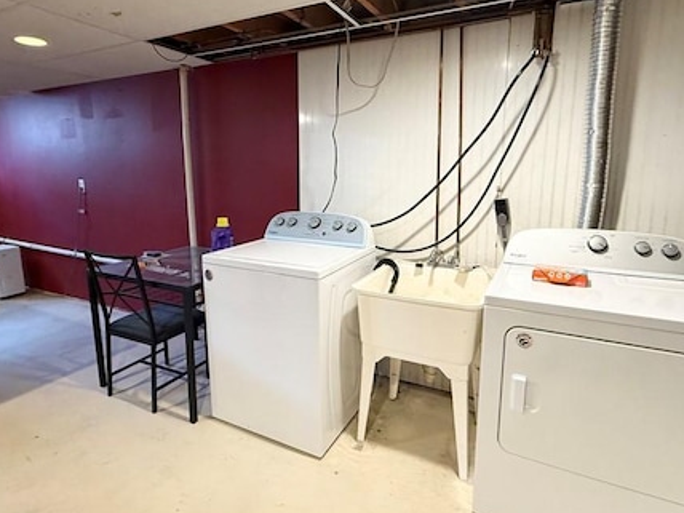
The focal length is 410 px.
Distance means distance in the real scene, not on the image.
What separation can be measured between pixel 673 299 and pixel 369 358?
1220 millimetres

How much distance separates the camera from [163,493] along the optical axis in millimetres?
1838

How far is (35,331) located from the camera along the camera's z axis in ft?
11.6

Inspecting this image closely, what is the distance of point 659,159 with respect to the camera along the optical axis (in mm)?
1918

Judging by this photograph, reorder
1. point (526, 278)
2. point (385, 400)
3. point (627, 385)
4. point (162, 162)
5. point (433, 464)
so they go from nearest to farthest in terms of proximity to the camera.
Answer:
point (627, 385) → point (526, 278) → point (433, 464) → point (385, 400) → point (162, 162)

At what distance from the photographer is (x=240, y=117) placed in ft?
9.59

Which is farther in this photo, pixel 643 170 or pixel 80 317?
pixel 80 317

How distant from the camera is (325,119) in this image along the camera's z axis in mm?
2591

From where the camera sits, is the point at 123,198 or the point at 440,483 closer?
the point at 440,483

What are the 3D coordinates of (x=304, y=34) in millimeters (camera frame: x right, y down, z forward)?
(-225, -1314, 2339)

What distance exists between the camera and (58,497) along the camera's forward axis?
1797 mm

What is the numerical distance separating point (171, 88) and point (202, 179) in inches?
30.2

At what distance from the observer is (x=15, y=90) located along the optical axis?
3770mm

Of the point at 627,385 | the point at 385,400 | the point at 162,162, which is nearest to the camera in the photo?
the point at 627,385

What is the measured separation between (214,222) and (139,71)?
53.2 inches

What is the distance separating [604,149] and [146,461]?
8.55ft

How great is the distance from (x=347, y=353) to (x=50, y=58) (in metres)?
2.85

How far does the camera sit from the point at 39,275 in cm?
454

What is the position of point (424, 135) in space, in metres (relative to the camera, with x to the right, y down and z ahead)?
(0.47, -0.71, 2.35)

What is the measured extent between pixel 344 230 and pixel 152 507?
1587 millimetres

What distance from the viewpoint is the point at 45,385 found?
2677 millimetres

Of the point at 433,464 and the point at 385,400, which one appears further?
the point at 385,400

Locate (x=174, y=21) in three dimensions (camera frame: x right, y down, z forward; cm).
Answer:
(-89, -125, 207)
